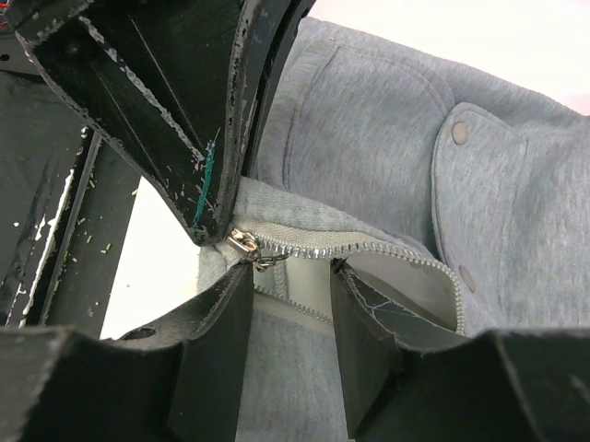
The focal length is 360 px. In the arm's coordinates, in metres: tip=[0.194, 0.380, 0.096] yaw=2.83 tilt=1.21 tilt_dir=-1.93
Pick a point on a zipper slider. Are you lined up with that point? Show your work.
Zipper slider: pixel (241, 239)
Going straight down, the gripper lands at: (290, 262)
Gap right in the picture ≈ -0.020 m
Gap up in the picture ≈ 0.005 m
Picture right, in the arm's axes = (cos(yaw), sin(yaw)) = (cos(2.83), sin(2.83)) = (-0.952, 0.307)
Picture up, in the arm's axes = (-sin(yaw), cos(yaw)) = (-0.307, -0.952)
Move = gap right · picture right + gap up · picture up = -0.020 · (-0.952, 0.307) + 0.005 · (-0.307, -0.952) = (0.018, -0.011) m
New position = tip + move = (0.194, 0.380) + (0.018, -0.011) = (0.212, 0.369) m
Length of the move = √(0.018² + (-0.011)²) = 0.021 m
Lined up (within 0.02 m)? 0.021 ≥ 0.02, so no
